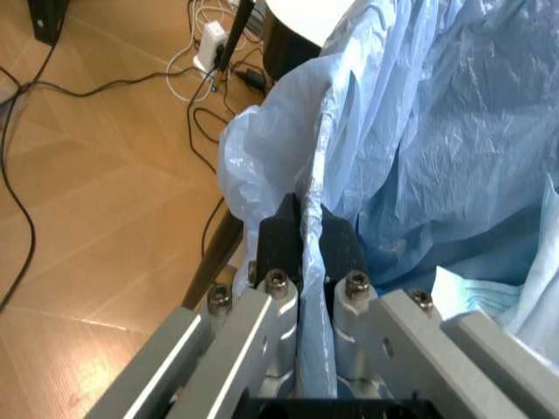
> What's the front-to-back distance from the spot at column 87, row 214 to the spot at column 171, row 45, relative to the camera? [centimetres]
38.0 centimetres
> What's the front-to-back distance from the spot at column 76, row 389 to the spot at column 31, row 58, relative to the camera? [centimetres]
24.8 centimetres
> What's the distance to the spot at column 77, row 105 from the camera position? [centimetres]
92.3 centimetres
> Give me the range from the camera to the spot at column 136, row 182. [centimetres]
91.6 centimetres
> Depth to the spot at column 118, row 88, please. [centimetres]
101.2 centimetres
